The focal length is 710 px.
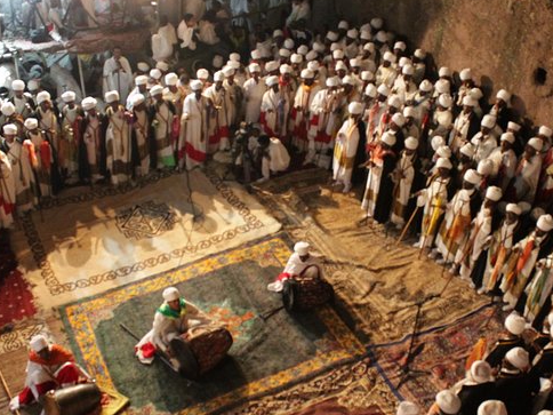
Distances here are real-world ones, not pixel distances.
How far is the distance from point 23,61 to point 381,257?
325 inches

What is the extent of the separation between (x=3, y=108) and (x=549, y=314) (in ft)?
26.8

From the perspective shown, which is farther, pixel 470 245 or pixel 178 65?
pixel 178 65

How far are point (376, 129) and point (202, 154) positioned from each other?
305 cm

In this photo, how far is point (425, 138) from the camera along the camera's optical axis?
38.4 feet

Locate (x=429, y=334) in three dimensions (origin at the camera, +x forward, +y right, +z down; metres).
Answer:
(9.54, 2.06, 1.72)

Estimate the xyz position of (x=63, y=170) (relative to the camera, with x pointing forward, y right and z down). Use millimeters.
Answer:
(11811, -3466, -595)

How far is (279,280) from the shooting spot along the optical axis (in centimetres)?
1006

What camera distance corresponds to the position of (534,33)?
10834 millimetres

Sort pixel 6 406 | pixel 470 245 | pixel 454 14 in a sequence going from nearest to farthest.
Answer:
pixel 6 406 → pixel 470 245 → pixel 454 14

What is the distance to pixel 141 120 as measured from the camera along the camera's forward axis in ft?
38.4

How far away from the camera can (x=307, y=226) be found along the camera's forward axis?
1139 cm

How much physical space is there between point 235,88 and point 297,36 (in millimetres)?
2499

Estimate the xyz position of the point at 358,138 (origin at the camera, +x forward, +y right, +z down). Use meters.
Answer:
(11.67, 1.34, -1.13)

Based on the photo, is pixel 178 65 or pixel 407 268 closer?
pixel 407 268

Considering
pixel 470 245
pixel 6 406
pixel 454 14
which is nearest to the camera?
pixel 6 406

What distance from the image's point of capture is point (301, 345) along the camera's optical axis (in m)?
9.32

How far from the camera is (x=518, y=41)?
36.6 feet

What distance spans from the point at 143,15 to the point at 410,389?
9.19 meters

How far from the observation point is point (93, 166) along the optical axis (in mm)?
11763

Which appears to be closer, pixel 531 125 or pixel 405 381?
pixel 405 381

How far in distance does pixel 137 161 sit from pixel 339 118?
3527 millimetres

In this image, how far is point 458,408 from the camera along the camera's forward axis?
23.1ft
